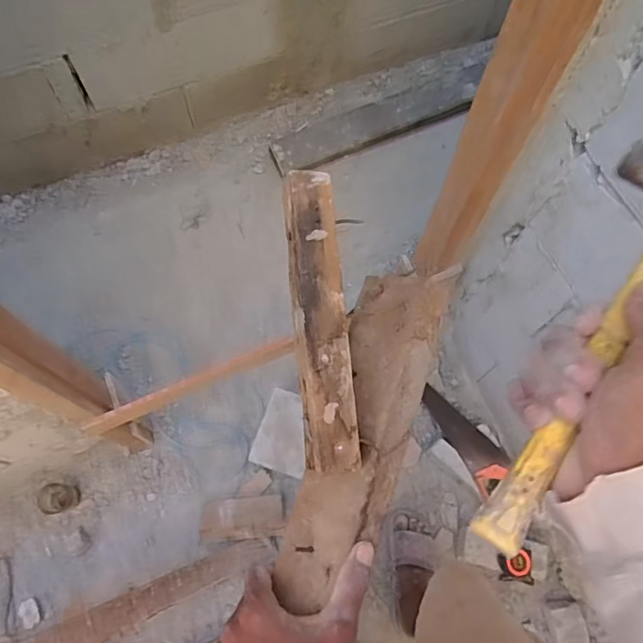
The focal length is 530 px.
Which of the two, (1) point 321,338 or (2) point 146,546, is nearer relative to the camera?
(1) point 321,338

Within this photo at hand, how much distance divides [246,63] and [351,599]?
5.244 feet

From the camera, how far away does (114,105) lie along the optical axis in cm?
154.6

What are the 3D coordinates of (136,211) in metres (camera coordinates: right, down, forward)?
(-0.589, -0.350, 1.672)

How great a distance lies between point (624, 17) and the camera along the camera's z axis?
59.9 centimetres

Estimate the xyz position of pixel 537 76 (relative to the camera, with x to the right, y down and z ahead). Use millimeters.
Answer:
(290, -328, 704)

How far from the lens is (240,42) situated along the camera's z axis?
1544mm

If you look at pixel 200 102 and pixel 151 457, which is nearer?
pixel 151 457

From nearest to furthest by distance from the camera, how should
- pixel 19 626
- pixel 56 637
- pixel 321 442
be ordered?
1. pixel 321 442
2. pixel 56 637
3. pixel 19 626

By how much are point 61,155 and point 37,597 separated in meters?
1.23

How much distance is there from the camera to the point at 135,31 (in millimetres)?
1356

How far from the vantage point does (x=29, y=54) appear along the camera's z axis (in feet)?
4.30

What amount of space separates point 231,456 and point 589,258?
100.5 centimetres

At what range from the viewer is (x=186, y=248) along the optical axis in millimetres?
1644

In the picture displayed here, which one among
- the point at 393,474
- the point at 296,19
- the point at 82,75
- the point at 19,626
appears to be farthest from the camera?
the point at 296,19

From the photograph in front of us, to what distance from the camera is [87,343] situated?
4.847 ft

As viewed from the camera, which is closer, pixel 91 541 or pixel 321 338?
pixel 321 338

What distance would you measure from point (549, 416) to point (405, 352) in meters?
0.16

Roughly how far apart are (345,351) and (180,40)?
134.6cm

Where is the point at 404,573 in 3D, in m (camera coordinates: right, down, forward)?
(0.200, 0.607, 1.264)

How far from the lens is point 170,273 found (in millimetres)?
1613

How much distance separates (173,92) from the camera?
5.231 ft

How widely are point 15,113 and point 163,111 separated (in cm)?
40.7
